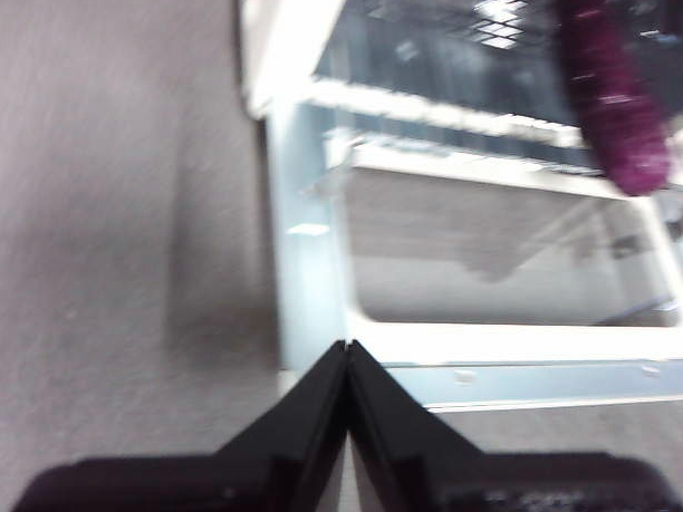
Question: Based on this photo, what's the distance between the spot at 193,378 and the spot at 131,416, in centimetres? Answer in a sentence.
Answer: The actual distance between the spot at 193,378 and the spot at 131,416 is close to 3.1 centimetres.

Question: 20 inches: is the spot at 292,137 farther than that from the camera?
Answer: No.

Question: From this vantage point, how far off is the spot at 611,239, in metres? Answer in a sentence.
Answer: The camera is separated from the spot at 611,239 by 0.384 metres.

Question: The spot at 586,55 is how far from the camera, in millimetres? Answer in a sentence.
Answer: Seen from the camera, the spot at 586,55 lies at a depth of 271 millimetres.

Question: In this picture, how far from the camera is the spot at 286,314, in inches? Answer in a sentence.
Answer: The depth of the spot at 286,314 is 8.8 inches.

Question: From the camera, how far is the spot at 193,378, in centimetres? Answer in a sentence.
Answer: In camera coordinates, the spot at 193,378 has a depth of 24.4 centimetres.

